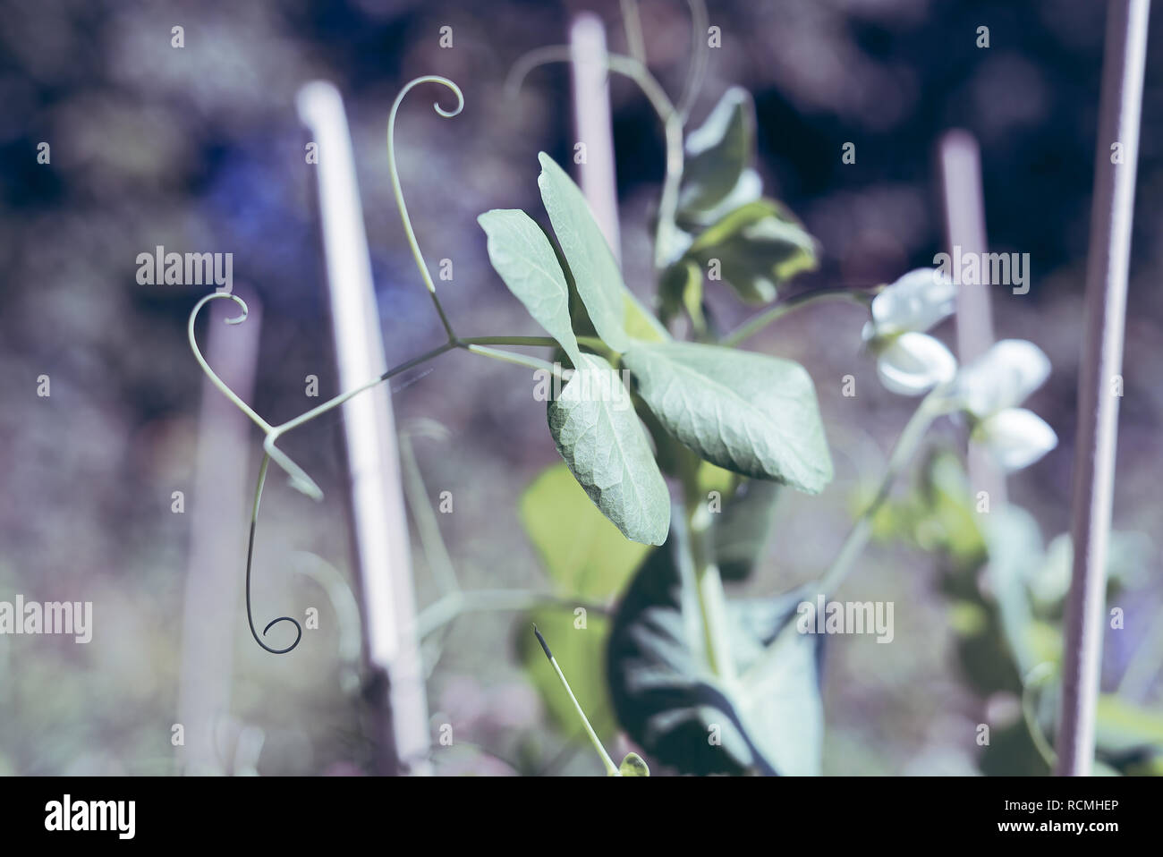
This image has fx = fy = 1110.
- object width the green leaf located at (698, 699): 4.8cm
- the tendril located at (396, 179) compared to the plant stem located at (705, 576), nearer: the tendril
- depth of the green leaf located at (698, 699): 24.1cm
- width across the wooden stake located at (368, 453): 1.1cm
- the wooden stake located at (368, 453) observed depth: 26.4cm
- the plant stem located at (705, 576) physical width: 0.5cm
